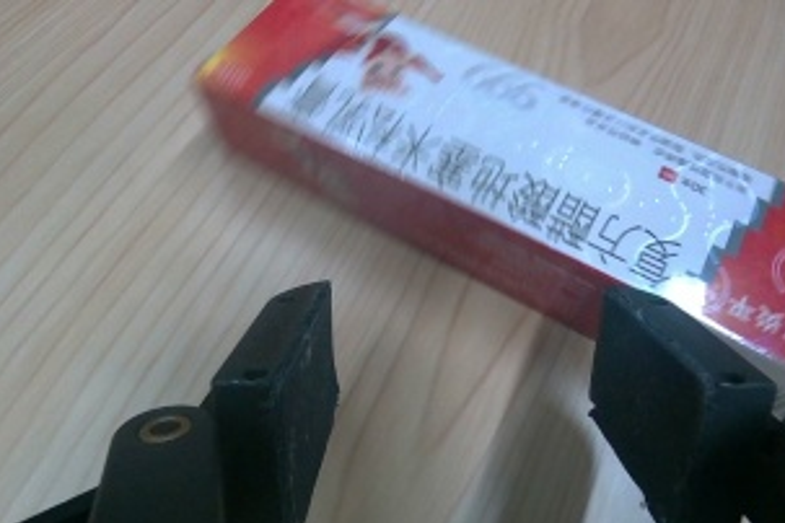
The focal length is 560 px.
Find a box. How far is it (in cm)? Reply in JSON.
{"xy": [542, 187], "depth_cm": 10.7}
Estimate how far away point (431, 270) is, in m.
0.126
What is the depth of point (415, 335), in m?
0.119
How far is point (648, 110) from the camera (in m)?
0.150
